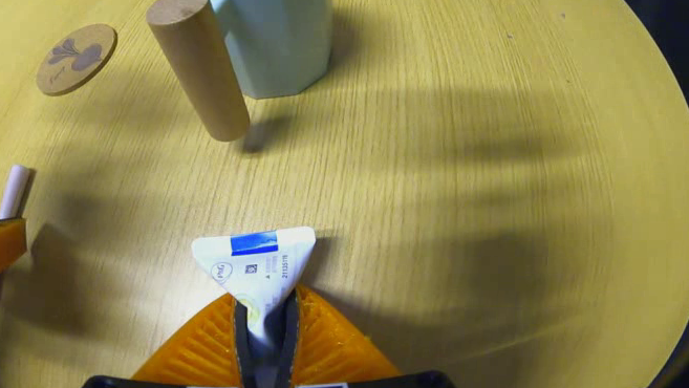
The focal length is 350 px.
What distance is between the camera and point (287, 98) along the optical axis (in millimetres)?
184

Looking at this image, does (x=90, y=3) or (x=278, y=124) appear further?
(x=90, y=3)

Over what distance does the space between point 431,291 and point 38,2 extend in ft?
1.76

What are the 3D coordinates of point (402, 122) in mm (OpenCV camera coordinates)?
(33, -44, 181)

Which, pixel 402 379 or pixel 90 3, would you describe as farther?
pixel 90 3

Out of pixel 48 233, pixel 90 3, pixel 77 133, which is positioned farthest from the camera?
pixel 90 3

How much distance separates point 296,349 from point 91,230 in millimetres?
141

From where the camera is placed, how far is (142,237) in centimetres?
15.3

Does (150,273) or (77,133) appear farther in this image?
(77,133)

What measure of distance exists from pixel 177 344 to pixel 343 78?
6.94 inches

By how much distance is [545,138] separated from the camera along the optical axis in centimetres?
18.2

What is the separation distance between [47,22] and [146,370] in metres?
0.39

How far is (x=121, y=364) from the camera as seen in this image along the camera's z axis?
5.07 inches

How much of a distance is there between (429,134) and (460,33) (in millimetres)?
103

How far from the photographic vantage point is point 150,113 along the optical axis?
6.98 inches

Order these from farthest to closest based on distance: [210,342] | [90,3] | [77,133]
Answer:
[90,3], [77,133], [210,342]

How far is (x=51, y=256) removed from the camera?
5.62 inches

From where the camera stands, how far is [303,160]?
172mm

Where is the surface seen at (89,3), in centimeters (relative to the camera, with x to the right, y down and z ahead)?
(-25.1, -22.1, 21.6)

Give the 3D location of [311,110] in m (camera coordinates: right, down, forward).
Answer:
(-0.017, -0.052, 0.181)

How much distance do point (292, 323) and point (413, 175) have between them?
0.330 feet

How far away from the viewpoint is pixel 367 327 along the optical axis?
14.6cm

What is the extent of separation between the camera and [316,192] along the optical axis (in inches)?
6.56
